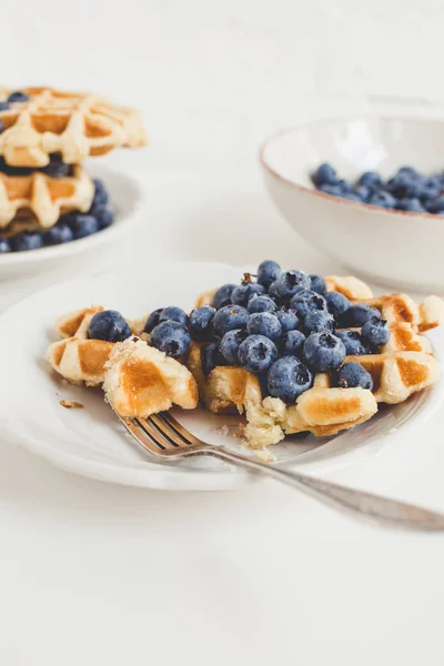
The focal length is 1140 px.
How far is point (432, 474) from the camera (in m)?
0.428
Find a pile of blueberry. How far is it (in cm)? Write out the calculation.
Position in the image: (269, 332)
Endpoints: (91, 321), (386, 339)
Apparent span = √((386 − 91)² + (339 − 321)²) = 296 px
True span ≈ 11.3 cm
Distance from the camera = focal length × true span ÷ apparent span = 1140 × 11.3 ÷ 296 = 43.5 cm
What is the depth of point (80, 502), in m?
0.403
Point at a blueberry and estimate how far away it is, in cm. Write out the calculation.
Position in the image: (289, 379)
Endpoints: (273, 396), (303, 364)
Apparent span = √((303 − 273)² + (396 − 364)²) = 44 px
True span ≈ 1.6 cm
Distance from the camera = focal length × true span ÷ apparent span = 1140 × 1.6 ÷ 44 = 41.5 cm
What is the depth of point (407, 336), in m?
0.444
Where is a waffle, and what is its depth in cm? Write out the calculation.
Position in the image: (147, 381)
Endpoints: (106, 366), (198, 397)
Apparent span = √((198 − 106)² + (397 − 366)²) = 97 px
True span ≈ 3.6 cm
Distance from the camera = focal length × true span ÷ apparent span = 1140 × 3.6 ÷ 97 = 42.3 cm
